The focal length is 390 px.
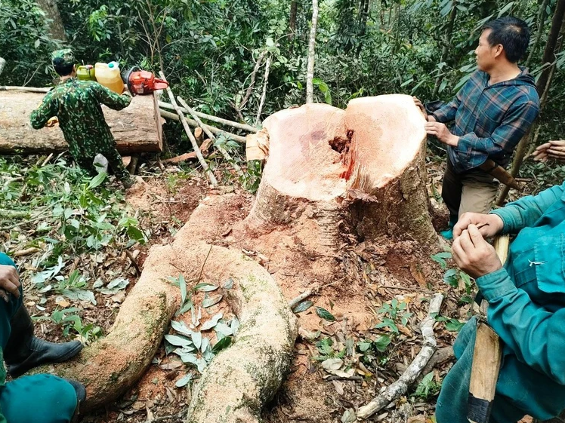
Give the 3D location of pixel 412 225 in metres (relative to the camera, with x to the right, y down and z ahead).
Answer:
(0.97, 0.11, 2.93)

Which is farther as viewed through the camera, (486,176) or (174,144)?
(174,144)

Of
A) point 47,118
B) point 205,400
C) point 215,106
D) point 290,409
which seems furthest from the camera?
point 215,106

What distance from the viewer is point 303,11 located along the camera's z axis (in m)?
7.57

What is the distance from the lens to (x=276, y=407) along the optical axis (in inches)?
81.4

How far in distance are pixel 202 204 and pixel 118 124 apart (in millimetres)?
2059

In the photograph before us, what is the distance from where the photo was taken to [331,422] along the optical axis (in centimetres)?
202

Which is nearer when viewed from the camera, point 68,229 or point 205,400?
point 205,400

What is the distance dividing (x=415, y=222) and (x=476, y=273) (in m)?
1.64

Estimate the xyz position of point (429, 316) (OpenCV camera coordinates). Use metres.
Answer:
(0.97, 0.69, 2.60)

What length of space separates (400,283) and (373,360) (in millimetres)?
739

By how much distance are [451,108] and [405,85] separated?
272cm

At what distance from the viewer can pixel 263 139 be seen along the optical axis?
317cm

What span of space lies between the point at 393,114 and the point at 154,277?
2.06 m

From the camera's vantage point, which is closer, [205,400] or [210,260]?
[205,400]

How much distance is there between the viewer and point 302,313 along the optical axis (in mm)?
2566

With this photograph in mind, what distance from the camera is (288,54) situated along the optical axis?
6437 mm

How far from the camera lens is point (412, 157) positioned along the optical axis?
262 cm

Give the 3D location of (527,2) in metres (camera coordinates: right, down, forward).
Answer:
(2.64, -2.25, 4.28)

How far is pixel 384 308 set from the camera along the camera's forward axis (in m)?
2.62

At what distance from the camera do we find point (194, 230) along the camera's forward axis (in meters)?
3.20

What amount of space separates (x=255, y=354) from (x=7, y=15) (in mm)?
7265

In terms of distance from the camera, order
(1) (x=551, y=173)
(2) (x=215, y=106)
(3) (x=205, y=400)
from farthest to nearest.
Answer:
1. (2) (x=215, y=106)
2. (1) (x=551, y=173)
3. (3) (x=205, y=400)
